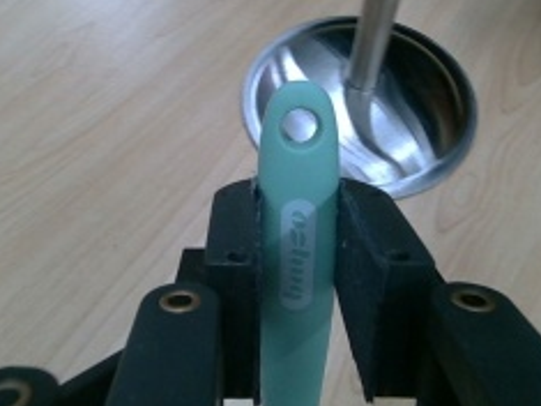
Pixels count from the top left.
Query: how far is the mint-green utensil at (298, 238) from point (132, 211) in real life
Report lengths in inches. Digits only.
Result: 7.6
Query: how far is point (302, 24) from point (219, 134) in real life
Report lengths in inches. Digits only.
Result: 4.2
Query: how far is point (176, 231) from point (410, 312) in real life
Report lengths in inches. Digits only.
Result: 8.3
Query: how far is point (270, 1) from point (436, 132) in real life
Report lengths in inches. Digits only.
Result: 6.1
